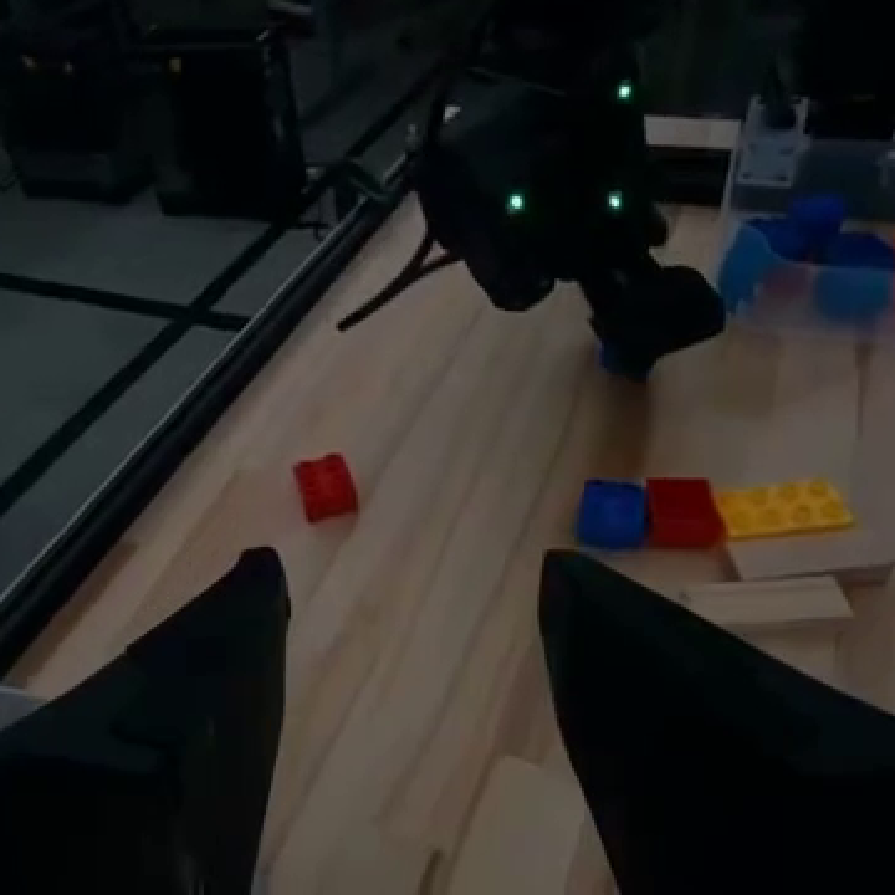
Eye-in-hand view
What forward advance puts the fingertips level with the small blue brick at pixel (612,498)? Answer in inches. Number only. 11.9
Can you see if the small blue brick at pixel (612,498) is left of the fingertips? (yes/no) No.
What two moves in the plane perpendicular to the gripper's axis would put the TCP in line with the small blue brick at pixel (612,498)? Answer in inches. 5.1 to the right / 4.5 down
